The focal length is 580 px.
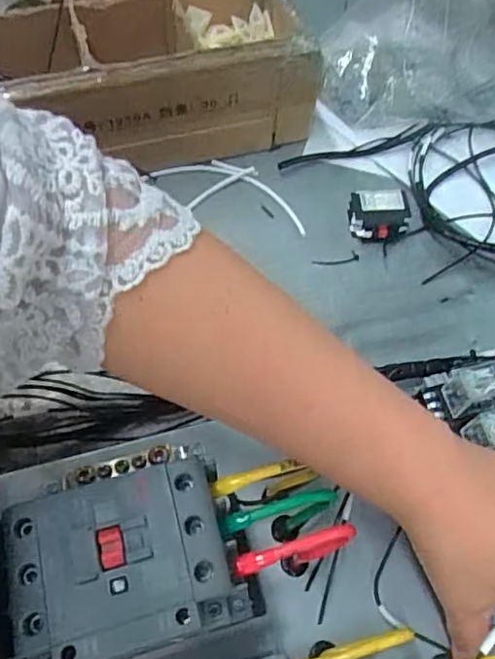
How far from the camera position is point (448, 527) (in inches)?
10.92

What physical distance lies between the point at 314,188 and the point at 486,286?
6.76 inches

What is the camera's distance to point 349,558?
0.364 meters

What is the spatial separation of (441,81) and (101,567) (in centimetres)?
51.9

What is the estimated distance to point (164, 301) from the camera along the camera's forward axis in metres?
0.236

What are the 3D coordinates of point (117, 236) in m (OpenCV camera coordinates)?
(-0.051, -0.036, 0.229)

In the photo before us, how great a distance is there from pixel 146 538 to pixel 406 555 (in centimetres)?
17.9

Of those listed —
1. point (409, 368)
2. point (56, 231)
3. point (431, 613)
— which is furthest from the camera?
point (409, 368)

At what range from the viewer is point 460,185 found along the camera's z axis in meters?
0.530

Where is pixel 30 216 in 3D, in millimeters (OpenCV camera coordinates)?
(-73, -38, 199)

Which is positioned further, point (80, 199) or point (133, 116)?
point (133, 116)

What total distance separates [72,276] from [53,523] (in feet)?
0.383

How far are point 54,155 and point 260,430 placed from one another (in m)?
0.147

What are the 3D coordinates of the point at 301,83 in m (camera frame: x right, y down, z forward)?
(0.046, -0.209, 0.492)

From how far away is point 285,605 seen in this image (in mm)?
351

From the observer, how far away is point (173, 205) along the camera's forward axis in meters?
0.256

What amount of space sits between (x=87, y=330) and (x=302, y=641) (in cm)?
23.3

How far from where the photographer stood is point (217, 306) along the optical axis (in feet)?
0.794

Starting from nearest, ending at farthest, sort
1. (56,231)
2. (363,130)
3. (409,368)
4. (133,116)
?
1. (56,231)
2. (409,368)
3. (133,116)
4. (363,130)

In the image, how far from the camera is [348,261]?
488 millimetres

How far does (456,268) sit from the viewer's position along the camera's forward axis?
48.2cm

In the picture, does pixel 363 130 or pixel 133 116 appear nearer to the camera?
pixel 133 116
